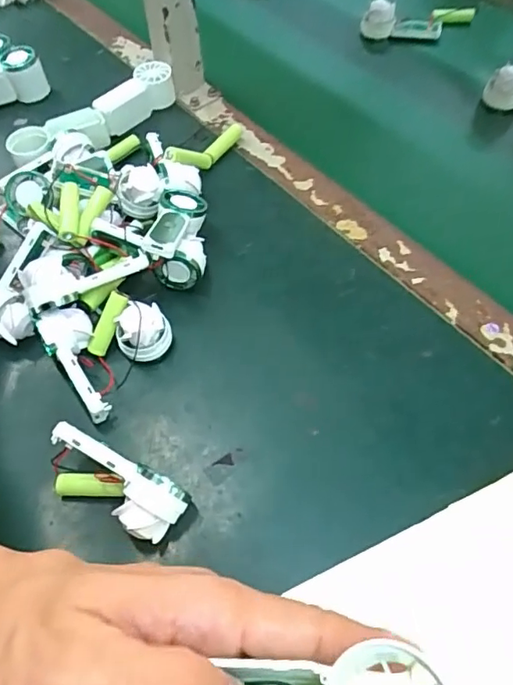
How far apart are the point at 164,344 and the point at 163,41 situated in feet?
1.199

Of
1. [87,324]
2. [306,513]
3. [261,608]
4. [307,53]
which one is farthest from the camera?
[307,53]

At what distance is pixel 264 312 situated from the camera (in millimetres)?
437

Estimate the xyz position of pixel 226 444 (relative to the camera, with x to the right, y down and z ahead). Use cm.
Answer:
(-2.1, 7.1, 37.7)

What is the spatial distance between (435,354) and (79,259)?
0.293m

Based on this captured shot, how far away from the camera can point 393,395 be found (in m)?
0.392

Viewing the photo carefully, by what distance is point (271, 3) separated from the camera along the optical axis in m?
0.755

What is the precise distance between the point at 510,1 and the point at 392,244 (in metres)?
0.424

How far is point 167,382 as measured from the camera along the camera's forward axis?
1.323 ft

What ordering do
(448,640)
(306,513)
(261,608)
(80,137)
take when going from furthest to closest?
1. (80,137)
2. (306,513)
3. (448,640)
4. (261,608)

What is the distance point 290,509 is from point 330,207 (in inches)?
11.00

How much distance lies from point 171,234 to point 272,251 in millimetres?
94

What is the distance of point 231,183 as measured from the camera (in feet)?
1.743

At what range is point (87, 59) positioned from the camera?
683 mm

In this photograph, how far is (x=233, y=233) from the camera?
489mm

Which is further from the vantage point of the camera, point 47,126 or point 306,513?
point 47,126

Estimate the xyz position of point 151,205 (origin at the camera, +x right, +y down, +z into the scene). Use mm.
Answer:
(-93, -121, 467)

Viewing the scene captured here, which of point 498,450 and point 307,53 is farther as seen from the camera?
point 307,53

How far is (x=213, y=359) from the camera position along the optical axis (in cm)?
41.4

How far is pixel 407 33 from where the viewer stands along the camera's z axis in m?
0.642

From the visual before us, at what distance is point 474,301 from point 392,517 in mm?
186

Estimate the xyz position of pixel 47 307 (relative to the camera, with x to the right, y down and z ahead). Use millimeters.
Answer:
(-156, -26, 395)

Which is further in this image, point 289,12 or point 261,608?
point 289,12
